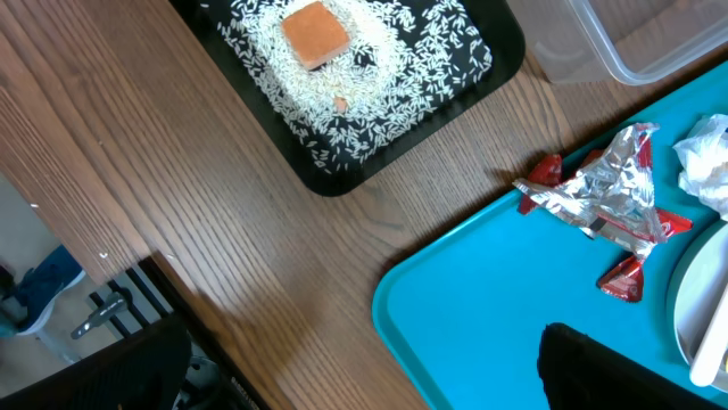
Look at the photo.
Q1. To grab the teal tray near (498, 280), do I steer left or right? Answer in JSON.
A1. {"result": "right"}

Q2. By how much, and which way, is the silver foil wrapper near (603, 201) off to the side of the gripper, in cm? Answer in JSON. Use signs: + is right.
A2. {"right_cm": 18.7}

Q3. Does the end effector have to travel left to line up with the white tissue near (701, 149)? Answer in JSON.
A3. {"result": false}

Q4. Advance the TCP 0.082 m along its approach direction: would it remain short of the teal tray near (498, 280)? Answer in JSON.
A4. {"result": true}

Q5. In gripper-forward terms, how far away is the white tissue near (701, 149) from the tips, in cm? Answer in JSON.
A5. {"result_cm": 20.5}

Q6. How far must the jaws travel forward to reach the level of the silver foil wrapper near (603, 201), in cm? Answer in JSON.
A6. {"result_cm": 18.9}

